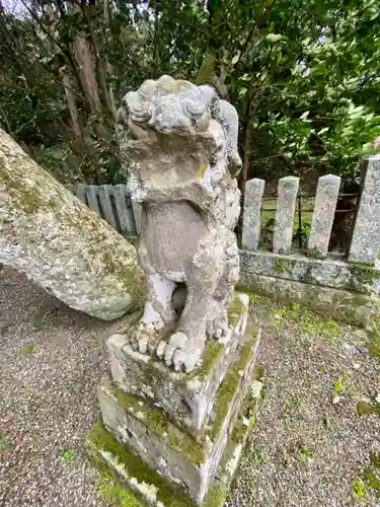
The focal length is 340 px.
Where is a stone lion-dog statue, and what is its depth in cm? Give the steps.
Location: (183, 212)
Edges: (177, 80), (187, 370)
Apparent size = √((187 − 177)² + (370 − 80)²) = 290 px
Physical size ≈ 70.0 cm
Depth = focal length × physical size / apparent size = 340 × 70.0 / 290 = 82.1 cm
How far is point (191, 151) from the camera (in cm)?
71.0
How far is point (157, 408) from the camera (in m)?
0.96
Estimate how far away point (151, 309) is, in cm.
96.7
